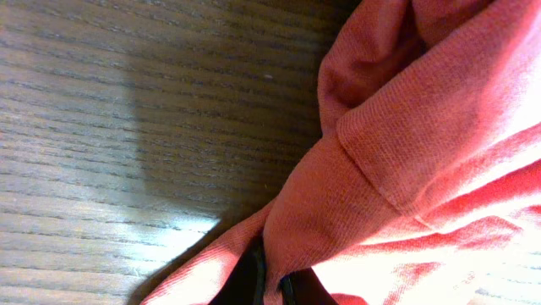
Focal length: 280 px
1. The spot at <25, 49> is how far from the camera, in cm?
7.2 centimetres, roughly.
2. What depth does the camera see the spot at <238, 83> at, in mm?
Around 83 millimetres.
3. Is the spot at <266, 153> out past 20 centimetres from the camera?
Nope
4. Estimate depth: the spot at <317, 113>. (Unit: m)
Estimated at 0.090 metres.
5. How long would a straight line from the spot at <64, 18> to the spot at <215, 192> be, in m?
Roughly 0.064 metres in a straight line.
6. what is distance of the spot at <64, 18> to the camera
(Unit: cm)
That's 7.1 centimetres.
